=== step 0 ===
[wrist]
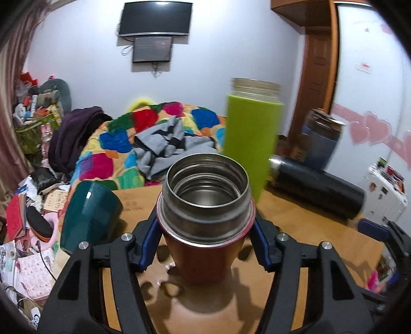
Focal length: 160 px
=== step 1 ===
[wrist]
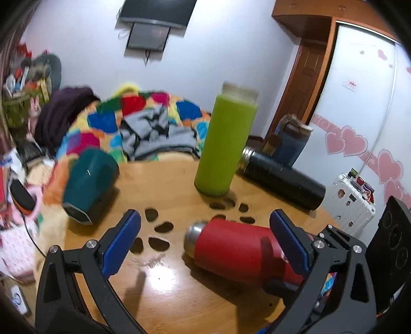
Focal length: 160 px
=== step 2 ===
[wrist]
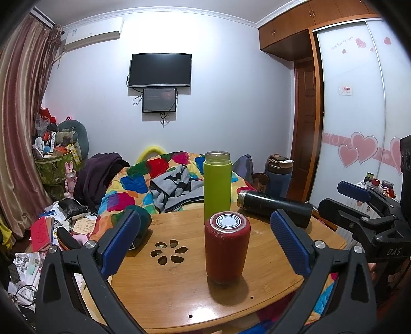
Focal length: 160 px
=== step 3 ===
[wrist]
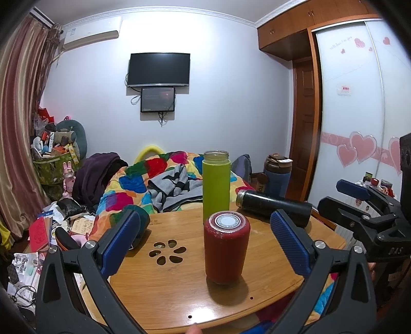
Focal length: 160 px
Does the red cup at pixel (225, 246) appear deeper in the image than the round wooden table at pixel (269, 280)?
no
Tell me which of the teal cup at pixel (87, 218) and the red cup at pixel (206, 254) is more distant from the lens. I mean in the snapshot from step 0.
The teal cup lies farther out.
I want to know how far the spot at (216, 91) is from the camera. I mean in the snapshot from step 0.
1.753 m from the camera.
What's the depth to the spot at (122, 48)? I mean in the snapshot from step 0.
Roughly 1.119 m from the viewpoint.
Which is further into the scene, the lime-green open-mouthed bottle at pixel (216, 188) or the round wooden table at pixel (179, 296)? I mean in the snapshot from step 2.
The lime-green open-mouthed bottle.
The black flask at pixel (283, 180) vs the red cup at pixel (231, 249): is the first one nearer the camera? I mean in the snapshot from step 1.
no
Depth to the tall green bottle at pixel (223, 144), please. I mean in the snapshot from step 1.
0.223 m, roughly.
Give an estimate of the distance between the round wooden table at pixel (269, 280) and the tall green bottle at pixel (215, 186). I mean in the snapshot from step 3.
Just about 0.222 m.
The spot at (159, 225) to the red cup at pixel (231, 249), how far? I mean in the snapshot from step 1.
The distance is about 0.114 m.
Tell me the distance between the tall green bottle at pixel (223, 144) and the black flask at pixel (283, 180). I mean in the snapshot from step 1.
Approximately 0.164 m.
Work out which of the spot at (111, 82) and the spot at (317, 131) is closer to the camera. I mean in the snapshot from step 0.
Closer: the spot at (317, 131)
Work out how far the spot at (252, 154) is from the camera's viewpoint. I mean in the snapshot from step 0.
0.161 m.
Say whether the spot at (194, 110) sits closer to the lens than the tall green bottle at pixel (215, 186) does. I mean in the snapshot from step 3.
no
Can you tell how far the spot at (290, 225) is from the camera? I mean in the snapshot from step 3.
Approximately 0.083 m.
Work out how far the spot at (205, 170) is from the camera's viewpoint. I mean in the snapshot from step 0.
It's roughly 0.102 m from the lens.
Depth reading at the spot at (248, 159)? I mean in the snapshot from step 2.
Roughly 2.043 m.
